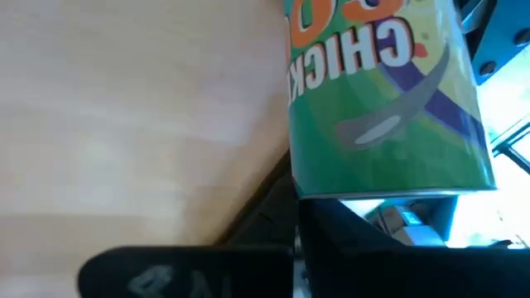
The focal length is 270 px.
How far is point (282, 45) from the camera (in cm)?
13.8
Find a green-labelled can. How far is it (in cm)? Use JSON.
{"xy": [381, 98], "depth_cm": 6.9}
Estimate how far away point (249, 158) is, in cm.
19.9
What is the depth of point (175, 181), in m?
0.195
